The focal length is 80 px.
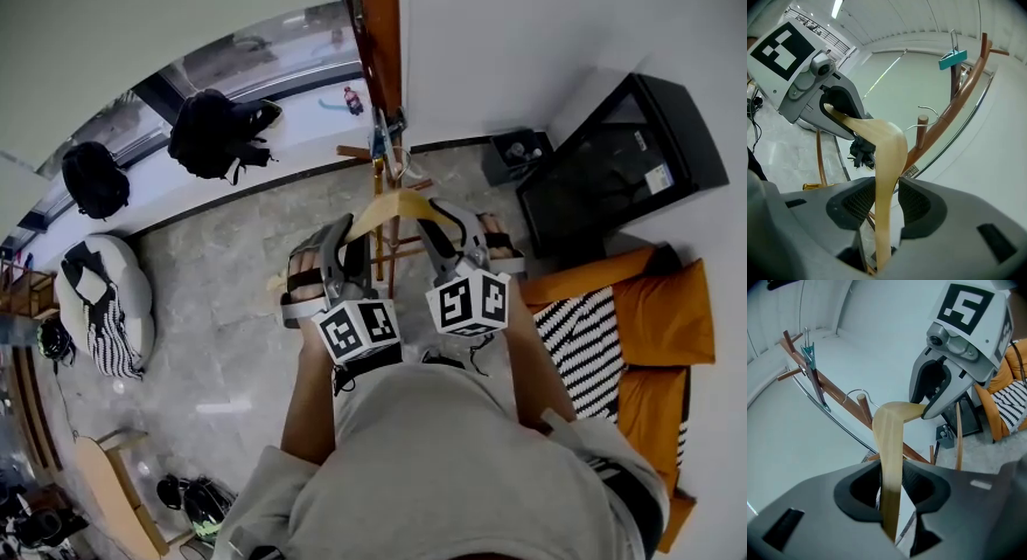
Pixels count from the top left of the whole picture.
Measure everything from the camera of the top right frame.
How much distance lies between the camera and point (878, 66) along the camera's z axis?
1.738 metres

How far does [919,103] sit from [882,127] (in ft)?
3.568

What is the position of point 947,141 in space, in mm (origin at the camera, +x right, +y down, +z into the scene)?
(629, 18, 751)

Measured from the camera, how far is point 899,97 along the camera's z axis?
1.204 meters

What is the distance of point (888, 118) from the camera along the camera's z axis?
125.6 centimetres

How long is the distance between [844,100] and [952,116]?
23.8 centimetres

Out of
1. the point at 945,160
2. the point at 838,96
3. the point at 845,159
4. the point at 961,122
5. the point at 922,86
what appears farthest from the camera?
the point at 845,159

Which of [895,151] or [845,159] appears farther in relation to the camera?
[845,159]

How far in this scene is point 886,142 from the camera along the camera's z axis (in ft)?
0.400

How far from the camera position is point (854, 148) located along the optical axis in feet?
3.647

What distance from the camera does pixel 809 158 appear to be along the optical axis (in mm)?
1075

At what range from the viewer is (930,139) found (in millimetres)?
184

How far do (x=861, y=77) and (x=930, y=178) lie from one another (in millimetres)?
2919

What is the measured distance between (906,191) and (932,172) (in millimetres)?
672

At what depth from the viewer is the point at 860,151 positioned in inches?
43.15

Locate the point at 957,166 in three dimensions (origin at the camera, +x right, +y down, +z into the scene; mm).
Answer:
(565, 211, 529)

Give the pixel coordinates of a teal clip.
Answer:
(952, 59)

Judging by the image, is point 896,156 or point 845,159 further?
point 845,159
